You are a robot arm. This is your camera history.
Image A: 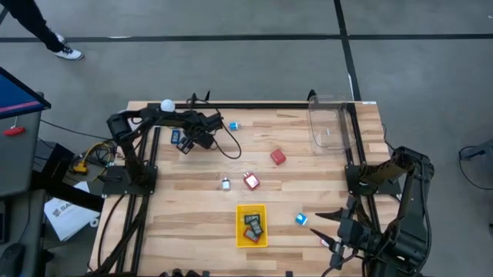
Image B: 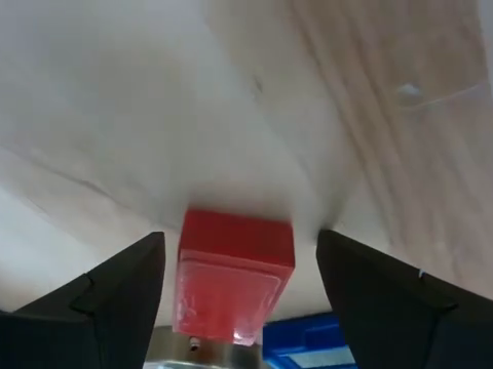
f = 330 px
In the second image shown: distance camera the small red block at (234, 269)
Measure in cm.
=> 10.4 cm
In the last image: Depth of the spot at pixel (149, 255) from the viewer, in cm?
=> 8.4 cm
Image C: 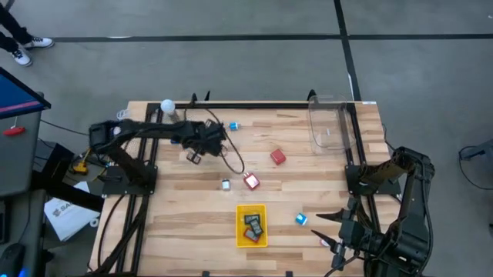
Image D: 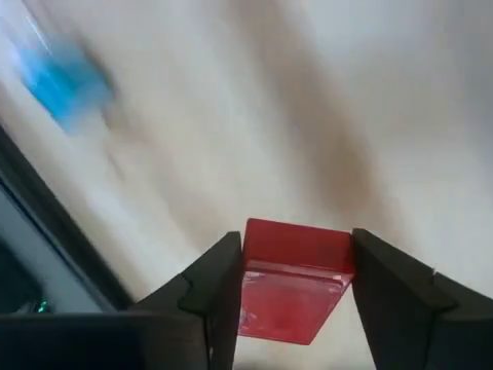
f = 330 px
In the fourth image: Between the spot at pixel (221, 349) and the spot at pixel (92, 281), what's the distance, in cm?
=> 24.9 cm
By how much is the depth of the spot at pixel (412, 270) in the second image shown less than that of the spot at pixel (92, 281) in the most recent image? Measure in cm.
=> 20.4 cm
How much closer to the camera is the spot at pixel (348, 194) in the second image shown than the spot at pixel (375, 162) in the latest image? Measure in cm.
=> 4.6 cm
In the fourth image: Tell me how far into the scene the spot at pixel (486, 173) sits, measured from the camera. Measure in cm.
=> 13.3 cm
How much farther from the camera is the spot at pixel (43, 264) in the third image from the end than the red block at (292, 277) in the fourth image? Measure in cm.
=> 4.2 cm
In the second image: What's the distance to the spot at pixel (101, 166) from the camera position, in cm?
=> 10.1 cm
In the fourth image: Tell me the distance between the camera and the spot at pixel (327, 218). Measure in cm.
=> 17.6 cm
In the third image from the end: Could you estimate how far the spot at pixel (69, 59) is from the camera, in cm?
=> 7.8 cm
